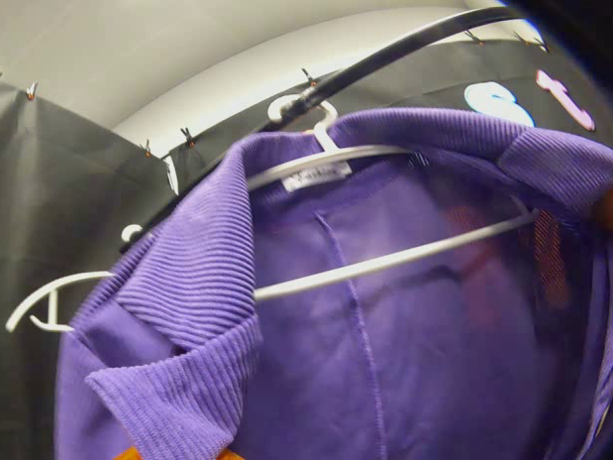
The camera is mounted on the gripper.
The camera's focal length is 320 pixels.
Q1. Who's closer to the camera, the spot at (424, 279) or the spot at (174, 84)?
A1. The spot at (424, 279).

Q2. please estimate depth for the spot at (18, 68)
(in metres)
A2. Around 1.308 m.

Q3. Range to the spot at (322, 311) (metres)?
A3. Around 0.210 m.

Q4. Estimate the real-world distance between the spot at (18, 68) and the spot at (424, 279). (in metres)
A4. Around 2.679 m.

Q5. How far is the spot at (16, 227) from me, looking through this camera (metres)?
A5. Around 0.472 m.

Q6. what depth is the spot at (5, 271) at
(in metres)
A6. Around 0.405 m.

Q7. What is the direct line distance between the spot at (5, 271) and the spot at (16, 227) (metres)?
A7. Around 0.129 m.

Q8. What's the distance from my viewpoint to the spot at (281, 214) (metres)?
A8. Around 0.241 m.

